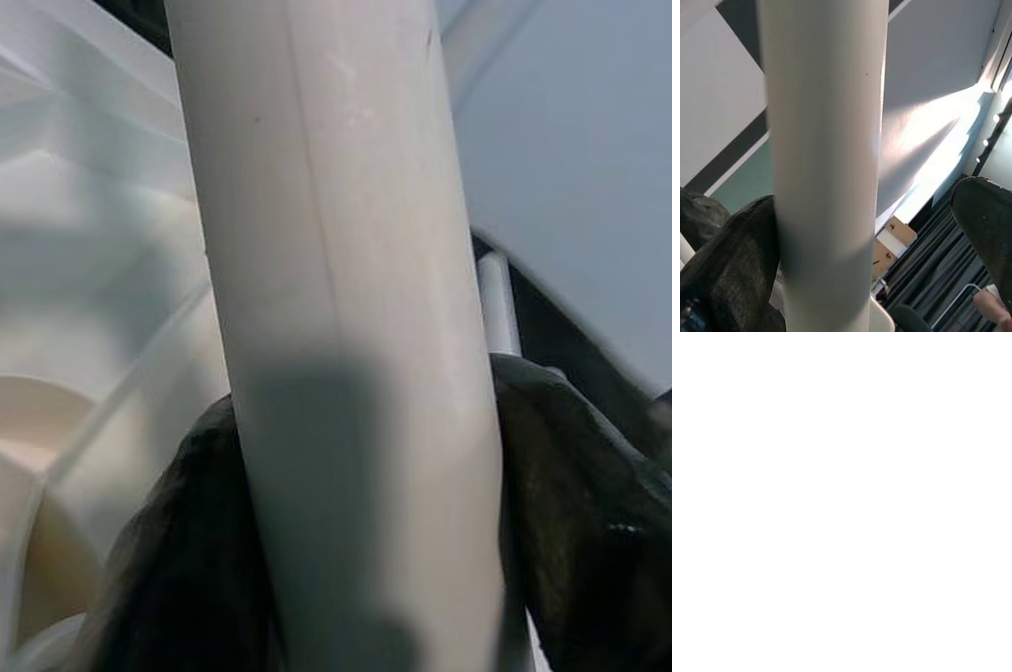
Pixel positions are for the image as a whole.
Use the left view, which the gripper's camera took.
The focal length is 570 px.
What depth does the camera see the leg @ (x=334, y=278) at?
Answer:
6.3 cm
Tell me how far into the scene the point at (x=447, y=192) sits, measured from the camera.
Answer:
6.7 cm
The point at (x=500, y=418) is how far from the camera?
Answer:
7.3 cm
